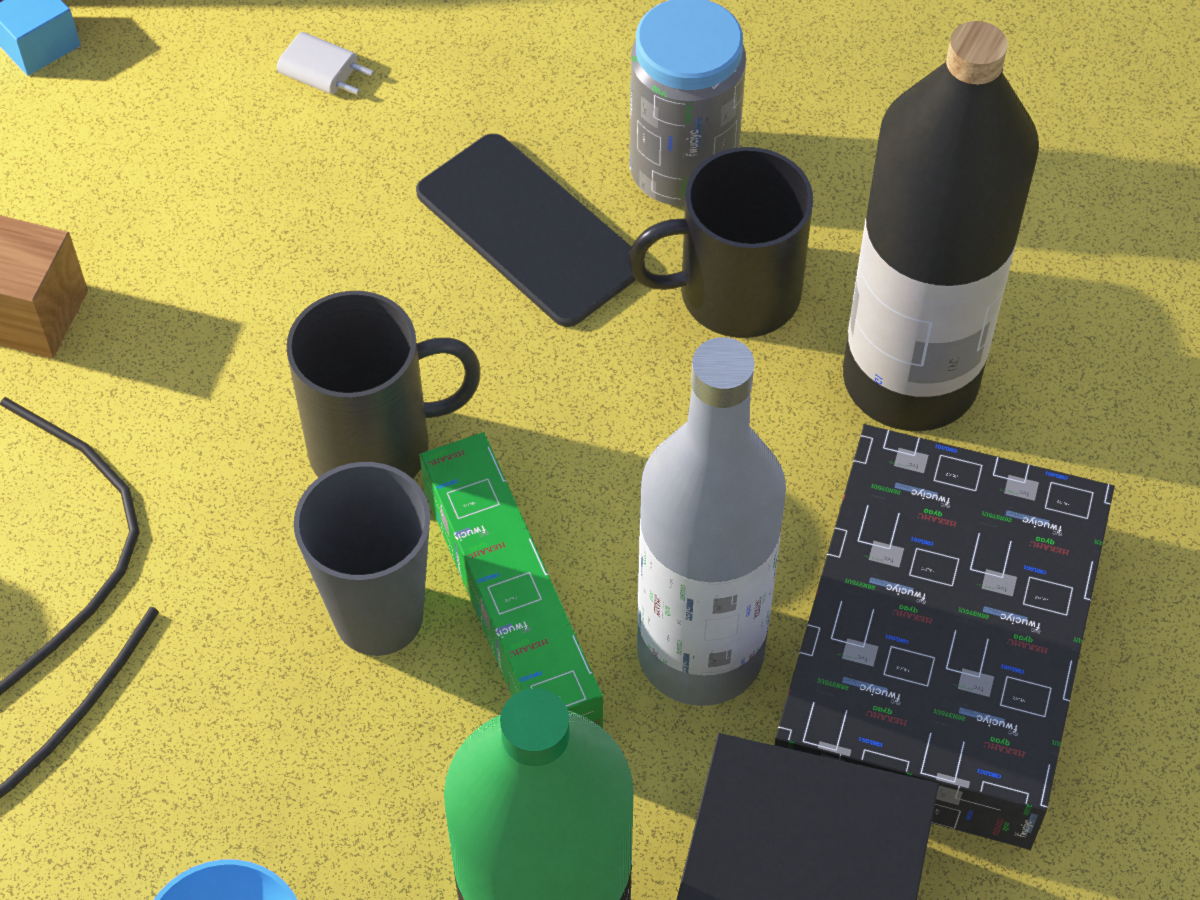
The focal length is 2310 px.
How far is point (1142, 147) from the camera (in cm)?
157.0
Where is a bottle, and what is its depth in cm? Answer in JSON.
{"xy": [939, 237], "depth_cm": 128.1}
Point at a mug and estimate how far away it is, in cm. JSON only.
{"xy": [730, 270], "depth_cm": 142.8}
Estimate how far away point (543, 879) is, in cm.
104.5
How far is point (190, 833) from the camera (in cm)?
130.7
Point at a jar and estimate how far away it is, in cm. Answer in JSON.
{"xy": [683, 93], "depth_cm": 144.5}
